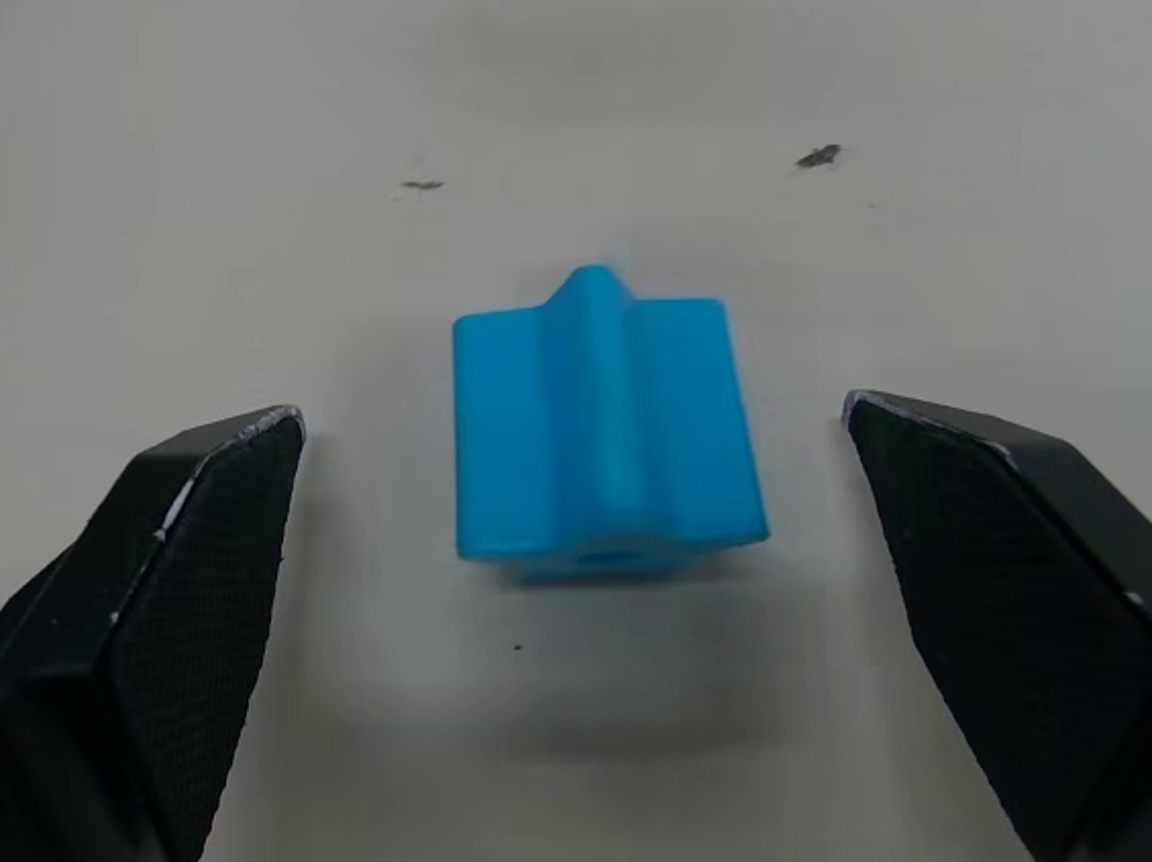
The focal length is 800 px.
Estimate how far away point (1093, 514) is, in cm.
6.4
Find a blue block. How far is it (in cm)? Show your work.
Location: (602, 433)
Opposite edges: (455, 426), (742, 415)
Span in pixels = √((742 - 455)² + (426 - 415)²) = 287 px
True span ≈ 2.9 cm
Distance = focal length × true span / span in pixels = 800 × 2.9 / 287 = 8.1 cm
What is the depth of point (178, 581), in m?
0.07
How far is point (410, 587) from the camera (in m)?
0.10
